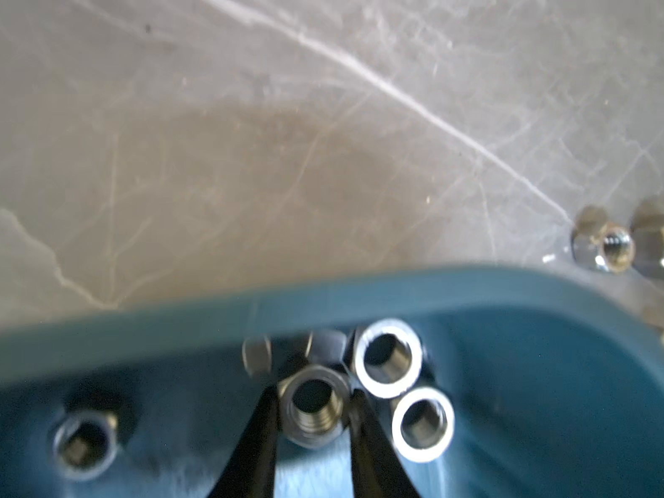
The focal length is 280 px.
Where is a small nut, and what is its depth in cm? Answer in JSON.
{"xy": [314, 393], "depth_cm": 9.3}
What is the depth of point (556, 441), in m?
0.07
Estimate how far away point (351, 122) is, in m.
0.11
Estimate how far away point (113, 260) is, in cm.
9.4
